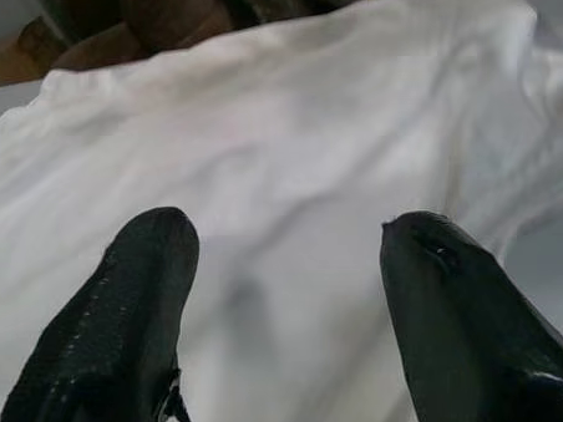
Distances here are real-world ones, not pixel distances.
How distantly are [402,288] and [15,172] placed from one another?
360 millimetres

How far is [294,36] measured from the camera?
0.337 meters

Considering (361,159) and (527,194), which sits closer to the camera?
(527,194)

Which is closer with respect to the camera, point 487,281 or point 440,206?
point 487,281

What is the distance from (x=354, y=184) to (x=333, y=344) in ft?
0.247

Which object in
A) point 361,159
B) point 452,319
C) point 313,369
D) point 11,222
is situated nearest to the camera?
point 452,319

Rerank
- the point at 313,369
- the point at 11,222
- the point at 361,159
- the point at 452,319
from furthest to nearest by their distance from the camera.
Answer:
1. the point at 11,222
2. the point at 361,159
3. the point at 313,369
4. the point at 452,319

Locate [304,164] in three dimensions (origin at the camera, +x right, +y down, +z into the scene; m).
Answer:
(0.010, -0.021, 0.237)

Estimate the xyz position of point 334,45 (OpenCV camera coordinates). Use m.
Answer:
(0.032, -0.100, 0.309)

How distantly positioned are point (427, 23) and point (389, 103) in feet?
0.212

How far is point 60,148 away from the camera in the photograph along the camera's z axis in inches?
14.43

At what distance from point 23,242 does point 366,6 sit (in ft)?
0.851

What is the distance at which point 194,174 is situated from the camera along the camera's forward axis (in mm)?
270

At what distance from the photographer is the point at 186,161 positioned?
28.4 centimetres

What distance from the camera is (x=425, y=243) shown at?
0.085 meters

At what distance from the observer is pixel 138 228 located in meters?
0.090

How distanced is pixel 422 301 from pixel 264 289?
0.113m

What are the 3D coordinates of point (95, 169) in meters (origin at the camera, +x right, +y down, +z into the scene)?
(-0.122, -0.026, 0.324)

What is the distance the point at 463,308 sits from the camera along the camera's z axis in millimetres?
71

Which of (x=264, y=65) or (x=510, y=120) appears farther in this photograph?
(x=264, y=65)

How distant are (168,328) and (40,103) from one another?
45.3 centimetres

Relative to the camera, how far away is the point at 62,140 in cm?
37.3

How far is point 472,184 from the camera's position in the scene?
180 millimetres
